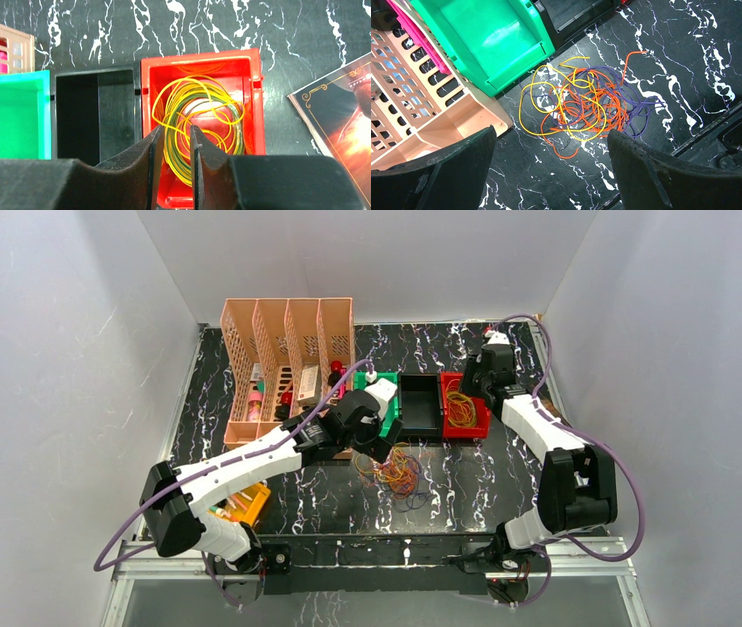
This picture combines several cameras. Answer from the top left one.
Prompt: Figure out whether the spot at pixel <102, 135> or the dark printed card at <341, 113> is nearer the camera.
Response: dark printed card at <341, 113>

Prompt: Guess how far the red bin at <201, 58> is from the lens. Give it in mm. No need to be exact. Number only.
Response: 189

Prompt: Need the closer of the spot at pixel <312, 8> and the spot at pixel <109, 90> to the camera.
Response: spot at pixel <312, 8>

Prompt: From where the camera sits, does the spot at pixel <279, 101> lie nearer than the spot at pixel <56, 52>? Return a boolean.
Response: True

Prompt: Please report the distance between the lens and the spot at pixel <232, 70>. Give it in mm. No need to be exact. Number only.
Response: 220

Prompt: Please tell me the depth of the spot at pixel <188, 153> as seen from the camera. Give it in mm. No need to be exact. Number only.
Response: 262

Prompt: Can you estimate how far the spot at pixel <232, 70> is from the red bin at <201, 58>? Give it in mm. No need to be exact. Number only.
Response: 49

